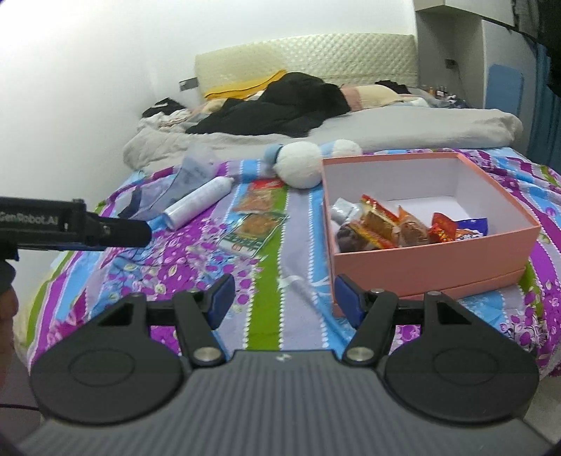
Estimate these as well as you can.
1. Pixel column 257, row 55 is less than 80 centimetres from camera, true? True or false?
false
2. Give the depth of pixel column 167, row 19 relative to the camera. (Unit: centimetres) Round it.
161 centimetres
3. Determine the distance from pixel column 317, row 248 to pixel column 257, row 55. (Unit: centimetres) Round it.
184 centimetres
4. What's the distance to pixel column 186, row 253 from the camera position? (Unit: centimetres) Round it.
47 centimetres
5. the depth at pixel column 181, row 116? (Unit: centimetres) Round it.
178 centimetres
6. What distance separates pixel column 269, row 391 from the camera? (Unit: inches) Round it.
2 inches
